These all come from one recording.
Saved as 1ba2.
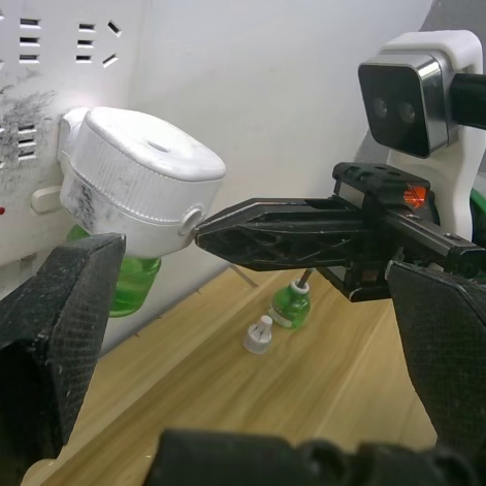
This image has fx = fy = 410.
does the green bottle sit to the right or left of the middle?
left
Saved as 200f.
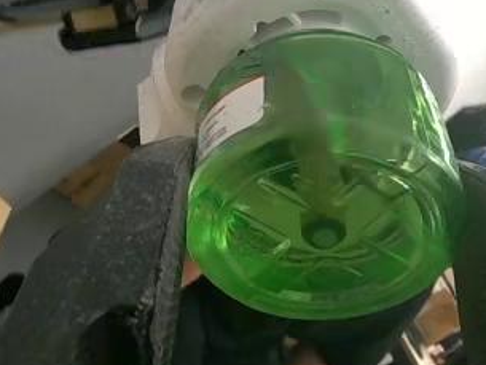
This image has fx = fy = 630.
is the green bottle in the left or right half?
right
